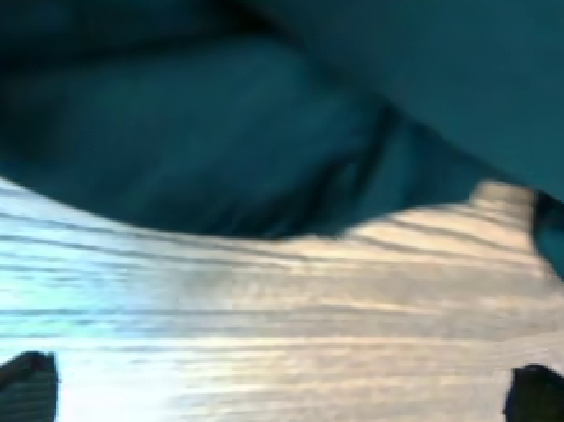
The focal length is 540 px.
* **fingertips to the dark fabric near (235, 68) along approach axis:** 2.8 inches
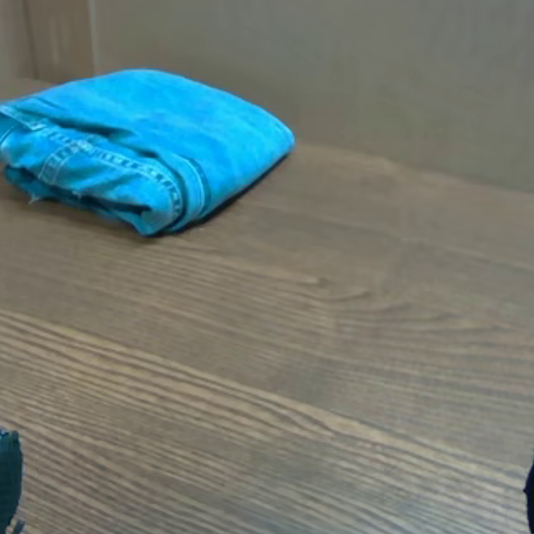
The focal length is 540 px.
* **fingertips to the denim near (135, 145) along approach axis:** 14.0 inches
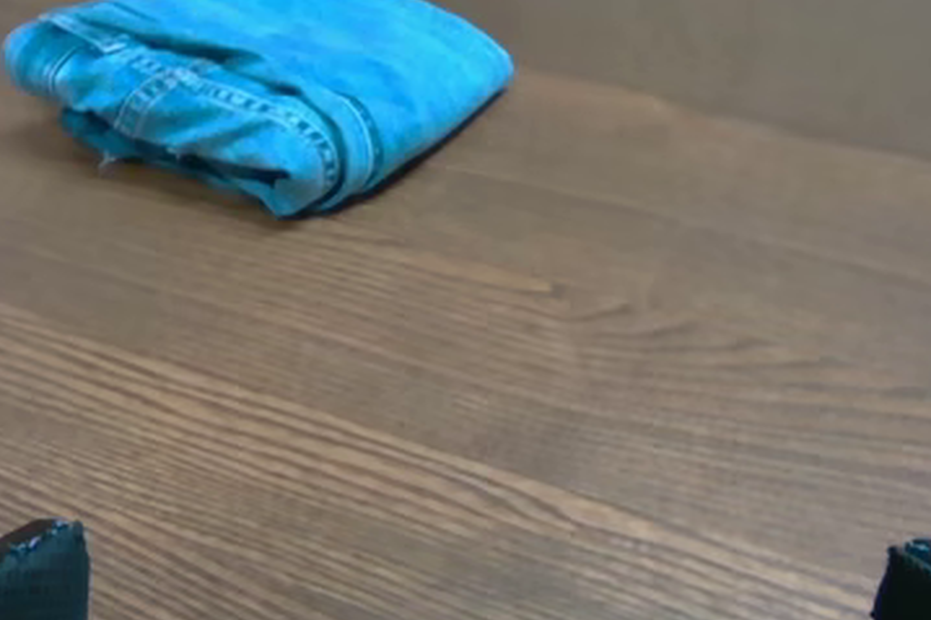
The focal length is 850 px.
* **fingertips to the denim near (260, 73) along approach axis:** 14.1 inches
